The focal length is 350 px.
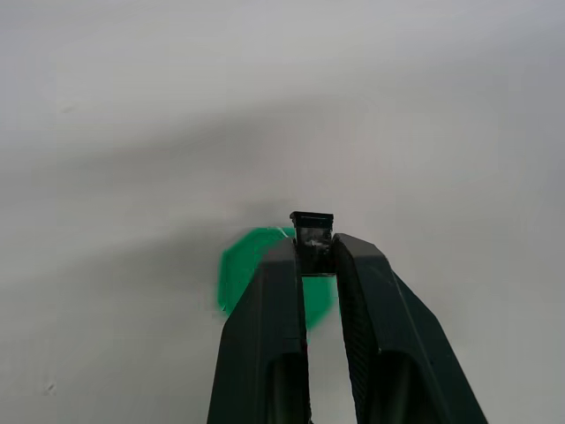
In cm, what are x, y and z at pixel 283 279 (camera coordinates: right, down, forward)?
(0.0, 1.4, 7.2)

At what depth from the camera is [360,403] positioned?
0.222 feet

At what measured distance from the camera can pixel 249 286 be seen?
0.240 feet

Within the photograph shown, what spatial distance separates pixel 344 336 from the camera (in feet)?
0.262

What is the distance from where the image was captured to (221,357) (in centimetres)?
6.3

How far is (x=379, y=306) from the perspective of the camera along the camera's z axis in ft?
0.216

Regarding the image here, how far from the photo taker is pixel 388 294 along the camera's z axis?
0.069 metres

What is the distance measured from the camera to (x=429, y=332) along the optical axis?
0.210ft

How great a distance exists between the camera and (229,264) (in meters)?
0.134

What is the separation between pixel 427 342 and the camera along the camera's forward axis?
62mm

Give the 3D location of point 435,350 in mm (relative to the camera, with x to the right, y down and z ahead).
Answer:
(27, 25, 61)
